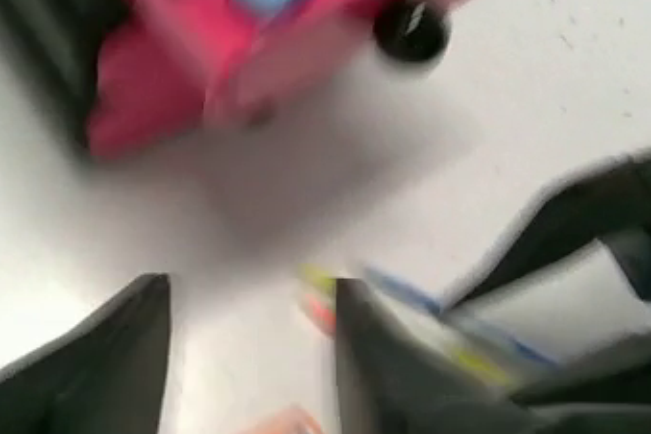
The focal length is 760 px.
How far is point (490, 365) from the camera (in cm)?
40.8
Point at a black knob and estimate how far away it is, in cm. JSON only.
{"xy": [411, 29], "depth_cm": 28.9}
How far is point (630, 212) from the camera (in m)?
0.241
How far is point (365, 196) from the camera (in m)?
0.441
